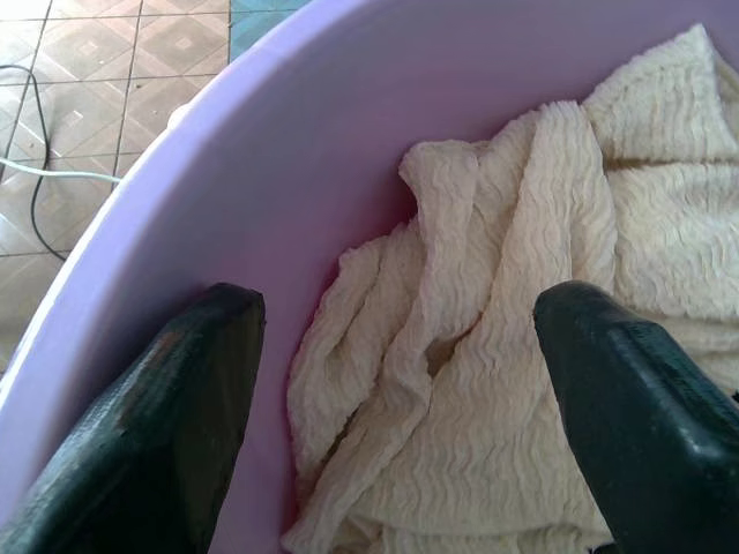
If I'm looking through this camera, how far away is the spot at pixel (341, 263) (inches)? 5
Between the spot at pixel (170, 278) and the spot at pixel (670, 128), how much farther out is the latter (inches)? 2
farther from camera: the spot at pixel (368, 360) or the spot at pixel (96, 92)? spot at pixel (96, 92)
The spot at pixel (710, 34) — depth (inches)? 5
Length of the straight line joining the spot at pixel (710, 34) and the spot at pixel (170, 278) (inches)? 6
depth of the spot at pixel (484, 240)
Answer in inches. 5
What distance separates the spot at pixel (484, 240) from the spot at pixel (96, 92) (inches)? 40
